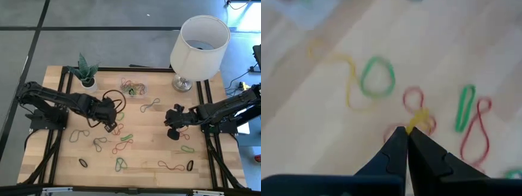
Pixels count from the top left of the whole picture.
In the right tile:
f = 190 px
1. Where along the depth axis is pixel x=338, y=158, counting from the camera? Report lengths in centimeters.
28.8 cm
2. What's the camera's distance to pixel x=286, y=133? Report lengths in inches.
11.3 in
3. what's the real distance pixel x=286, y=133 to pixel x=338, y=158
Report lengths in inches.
3.5 in
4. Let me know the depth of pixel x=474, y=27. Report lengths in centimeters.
31.3 cm
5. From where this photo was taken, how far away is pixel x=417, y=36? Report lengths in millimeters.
307 mm
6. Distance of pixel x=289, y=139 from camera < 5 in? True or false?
false
